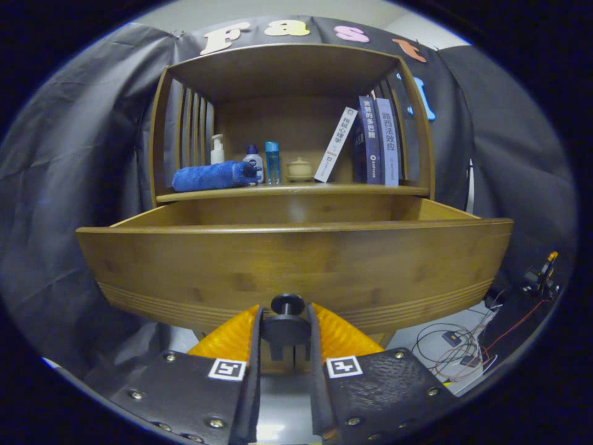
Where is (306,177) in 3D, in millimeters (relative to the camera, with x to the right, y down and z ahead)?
(28, -147, 565)

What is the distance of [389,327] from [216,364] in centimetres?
17.5

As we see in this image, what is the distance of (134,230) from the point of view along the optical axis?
139 millimetres

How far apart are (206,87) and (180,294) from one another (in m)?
0.637

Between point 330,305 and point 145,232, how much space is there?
173mm

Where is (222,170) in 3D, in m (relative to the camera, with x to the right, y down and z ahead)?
(-0.146, -0.121, 0.374)

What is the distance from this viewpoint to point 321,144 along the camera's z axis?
0.638 m

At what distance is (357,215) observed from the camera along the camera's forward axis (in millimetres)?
459

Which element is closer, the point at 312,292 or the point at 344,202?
the point at 312,292

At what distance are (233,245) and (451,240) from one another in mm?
186

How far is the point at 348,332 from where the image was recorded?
9.8 cm

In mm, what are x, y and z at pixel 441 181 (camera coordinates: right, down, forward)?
(664, -222, 728)

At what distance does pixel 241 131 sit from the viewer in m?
0.619

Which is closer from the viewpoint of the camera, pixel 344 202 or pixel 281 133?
pixel 344 202

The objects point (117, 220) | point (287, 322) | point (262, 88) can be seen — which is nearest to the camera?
point (287, 322)

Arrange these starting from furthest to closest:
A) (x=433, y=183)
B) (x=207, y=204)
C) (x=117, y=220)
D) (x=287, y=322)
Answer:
(x=117, y=220) → (x=207, y=204) → (x=433, y=183) → (x=287, y=322)

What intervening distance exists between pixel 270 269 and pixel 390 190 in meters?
0.285

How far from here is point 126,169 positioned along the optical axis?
56.9cm

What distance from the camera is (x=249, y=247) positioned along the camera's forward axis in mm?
140

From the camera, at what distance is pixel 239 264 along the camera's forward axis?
14.3 centimetres

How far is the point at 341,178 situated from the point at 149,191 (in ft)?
2.400

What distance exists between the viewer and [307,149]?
64.2 cm

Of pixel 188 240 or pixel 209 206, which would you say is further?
pixel 209 206
